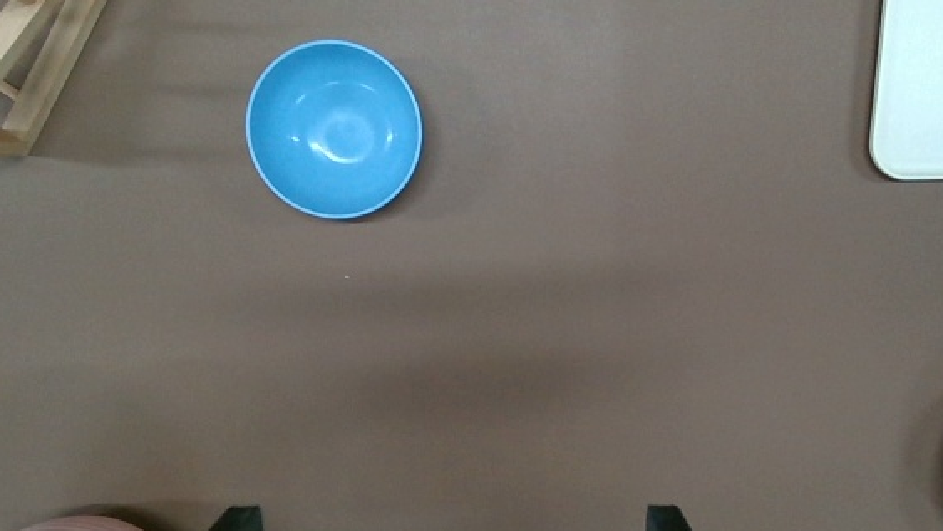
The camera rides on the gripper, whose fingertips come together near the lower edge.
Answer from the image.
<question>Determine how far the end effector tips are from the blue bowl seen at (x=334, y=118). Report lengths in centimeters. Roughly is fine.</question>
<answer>43 cm</answer>
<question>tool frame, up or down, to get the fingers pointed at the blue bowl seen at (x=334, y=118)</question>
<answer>up</answer>
